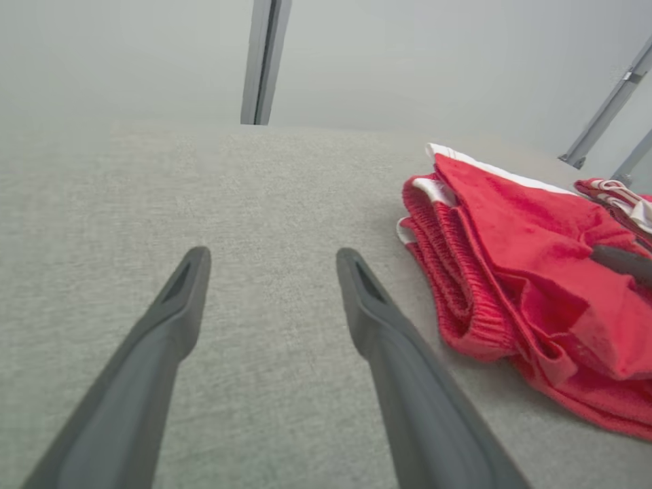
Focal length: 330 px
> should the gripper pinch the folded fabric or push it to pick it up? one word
Pinch
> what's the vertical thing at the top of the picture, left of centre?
It's a grey metal post.
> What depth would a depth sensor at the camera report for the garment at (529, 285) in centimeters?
17.8 cm
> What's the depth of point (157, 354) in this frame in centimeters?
6.7 cm
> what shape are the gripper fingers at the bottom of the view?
long and tapered, with rounded tips
